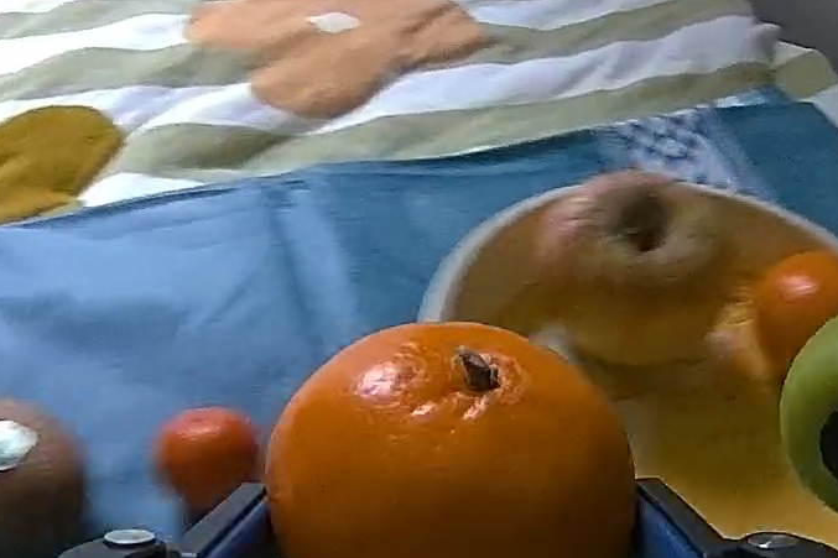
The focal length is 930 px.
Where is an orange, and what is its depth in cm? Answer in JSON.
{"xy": [452, 475], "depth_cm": 12.0}
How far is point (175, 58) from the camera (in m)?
0.842
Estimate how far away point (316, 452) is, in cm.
12.7
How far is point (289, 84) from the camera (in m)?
0.832
